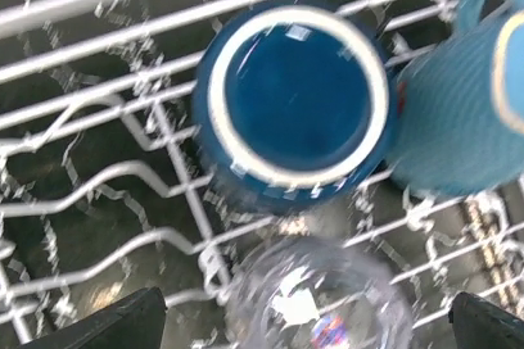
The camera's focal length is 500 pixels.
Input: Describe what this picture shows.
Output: A dark blue cup, a teal cup and a clear glass sit upside down on a white wire rack, with the tips of a black gripper at the bottom edge.
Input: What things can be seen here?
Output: two cups, a clear glass, a white wire rack, gripper fingers
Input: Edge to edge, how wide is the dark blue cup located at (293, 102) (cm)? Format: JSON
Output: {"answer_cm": 7.9}
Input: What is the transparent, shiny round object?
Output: a clear glass
